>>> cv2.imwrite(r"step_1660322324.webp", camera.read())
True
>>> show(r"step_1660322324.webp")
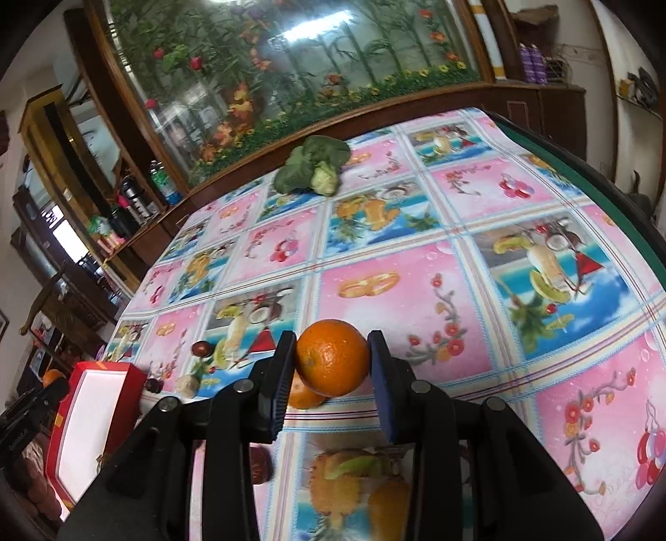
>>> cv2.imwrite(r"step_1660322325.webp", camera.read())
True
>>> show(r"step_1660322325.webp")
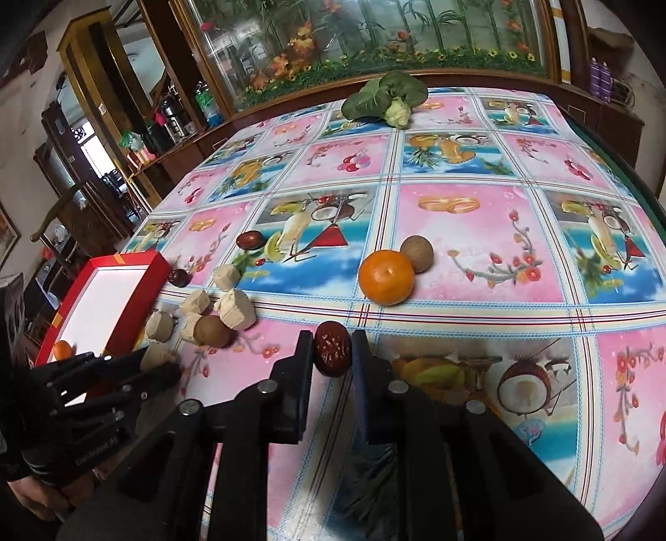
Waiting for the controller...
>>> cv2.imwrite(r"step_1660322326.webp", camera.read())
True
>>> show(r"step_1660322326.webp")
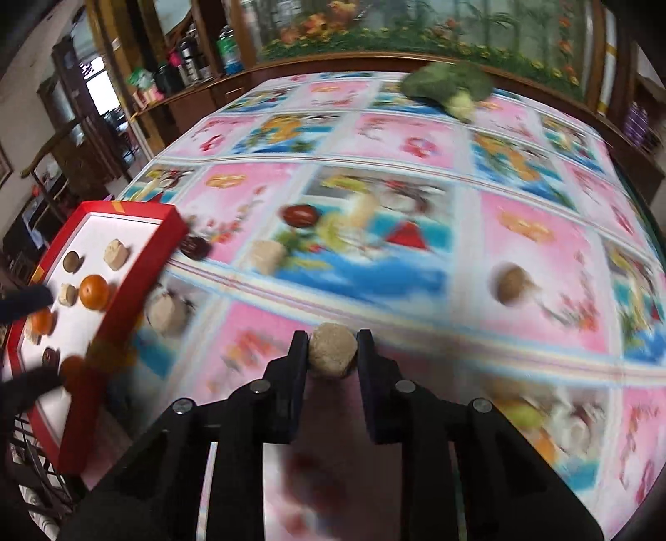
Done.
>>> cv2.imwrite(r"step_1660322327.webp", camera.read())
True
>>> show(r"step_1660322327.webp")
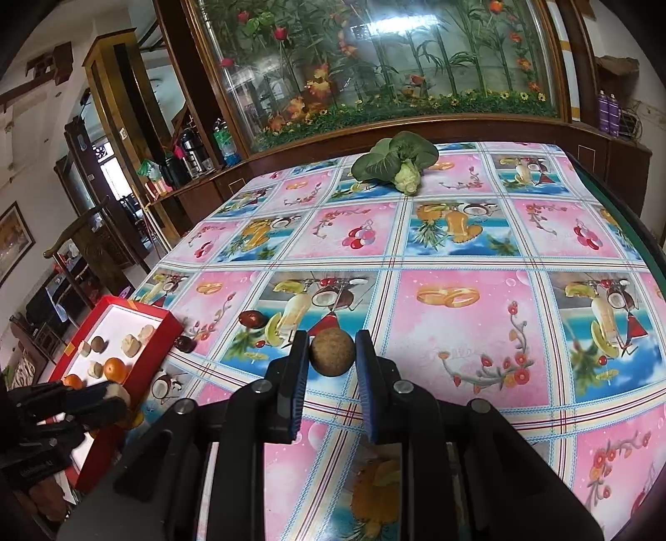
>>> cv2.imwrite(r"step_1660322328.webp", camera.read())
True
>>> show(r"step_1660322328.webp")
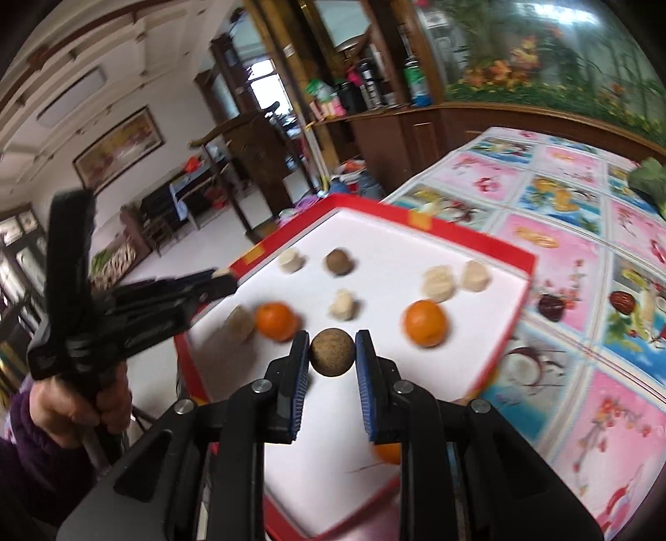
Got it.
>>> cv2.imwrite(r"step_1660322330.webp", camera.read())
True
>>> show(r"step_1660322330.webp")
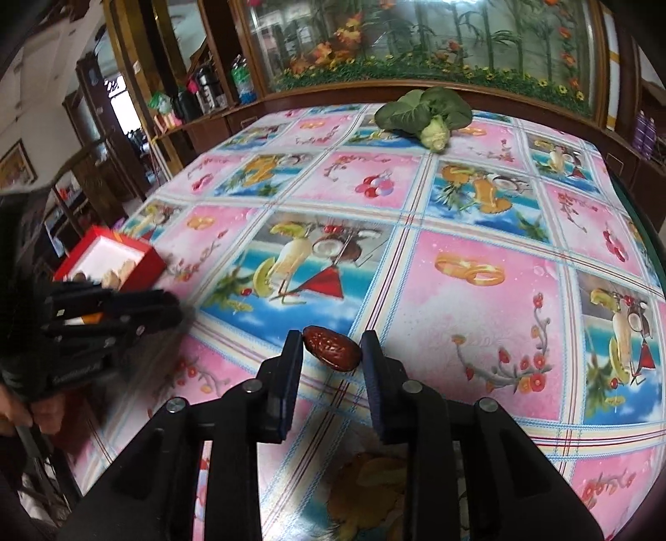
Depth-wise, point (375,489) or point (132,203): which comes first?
Of the two, point (375,489) and point (132,203), the one nearest the camera is point (375,489).

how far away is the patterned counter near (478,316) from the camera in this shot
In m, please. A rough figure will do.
The distance from the camera to the patterned counter near (478,316) is 0.13 metres.

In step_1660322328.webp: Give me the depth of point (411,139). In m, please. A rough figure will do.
Seen from the camera, point (411,139) lies at a depth of 1.22 metres.

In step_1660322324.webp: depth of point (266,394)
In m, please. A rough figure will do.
Point (266,394) is at a depth of 0.07 metres.

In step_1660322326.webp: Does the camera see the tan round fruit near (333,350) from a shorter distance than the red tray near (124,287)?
yes

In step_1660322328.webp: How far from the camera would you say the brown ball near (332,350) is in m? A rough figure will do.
The brown ball near (332,350) lies at roughly 0.11 metres from the camera.

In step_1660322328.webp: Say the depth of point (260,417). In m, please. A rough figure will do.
The depth of point (260,417) is 0.07 metres.

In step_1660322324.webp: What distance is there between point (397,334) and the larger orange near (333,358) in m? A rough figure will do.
distance from point (397,334) to the larger orange near (333,358) is roughly 0.08 metres

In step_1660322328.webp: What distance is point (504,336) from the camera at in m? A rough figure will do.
Point (504,336) appears at a camera distance of 0.13 metres.

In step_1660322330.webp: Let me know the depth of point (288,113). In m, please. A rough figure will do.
Point (288,113) sits 0.50 metres from the camera.

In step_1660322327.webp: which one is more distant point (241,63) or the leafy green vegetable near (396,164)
Comparing the leafy green vegetable near (396,164) and point (241,63), the more distant object is point (241,63).

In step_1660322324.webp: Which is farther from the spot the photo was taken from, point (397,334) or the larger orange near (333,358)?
Depth comparison of point (397,334) and the larger orange near (333,358): the farther is point (397,334).

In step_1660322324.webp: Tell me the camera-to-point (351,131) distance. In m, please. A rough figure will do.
The camera is separated from point (351,131) by 1.00 metres.

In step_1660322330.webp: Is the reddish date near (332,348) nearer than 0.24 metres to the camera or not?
yes

